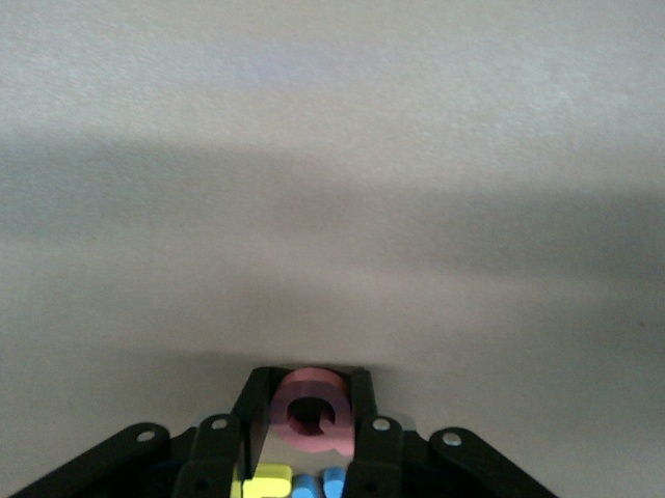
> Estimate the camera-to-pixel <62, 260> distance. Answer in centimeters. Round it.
14 centimetres
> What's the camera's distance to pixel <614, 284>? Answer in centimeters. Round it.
15 centimetres
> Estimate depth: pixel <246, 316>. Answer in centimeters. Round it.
15 centimetres
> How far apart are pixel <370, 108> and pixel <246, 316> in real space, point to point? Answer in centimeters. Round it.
9 centimetres
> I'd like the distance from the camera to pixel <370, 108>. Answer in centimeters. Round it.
13 centimetres
